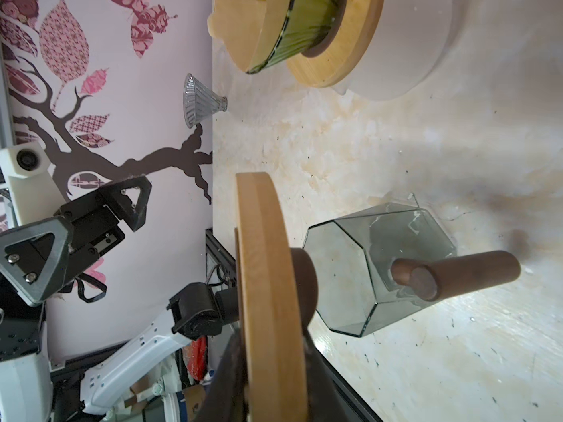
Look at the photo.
Question: closest to cam between the spot at pixel (102,181) and the spot at pixel (483,363)?
Answer: the spot at pixel (483,363)

Question: Range to the spot at pixel (19,396)? Use cm.
Answer: about 38cm

Question: Is the gap between the camera and the spot at pixel (277,283) smaller than 4cm?
Answer: no

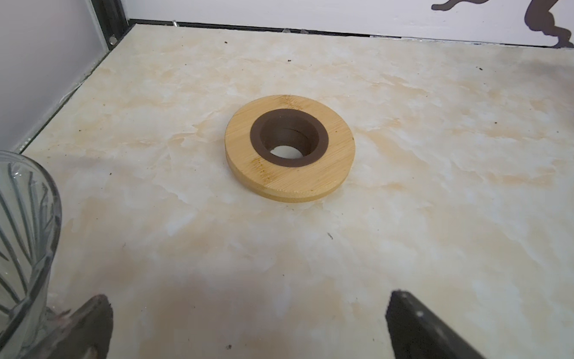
Question: closest to cam between the spot at pixel (46,236) and the spot at pixel (568,55)?
Answer: the spot at pixel (46,236)

Question: Range to the spot at pixel (123,12)? Use cm.
Answer: about 39cm

Question: Is the gap between the camera and the spot at pixel (285,54) smaller than 20cm?
Answer: no

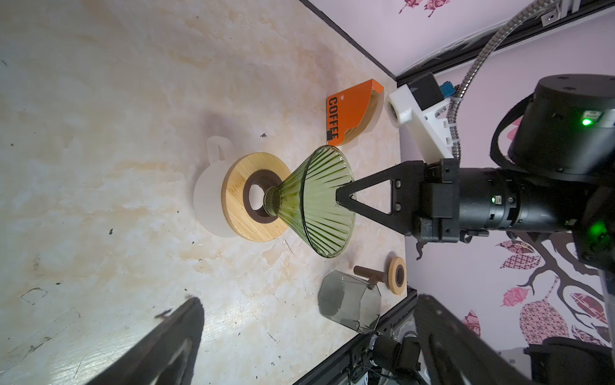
Question: closest to cam between the spot at pixel (231,294) and the spot at pixel (109,310)?
Answer: the spot at pixel (109,310)

Question: Range to the spot at pixel (184,93)? Use cm.
Answer: about 30cm

Question: Is the gap between the camera and the spot at pixel (286,341) smaller than 30cm?
Answer: no

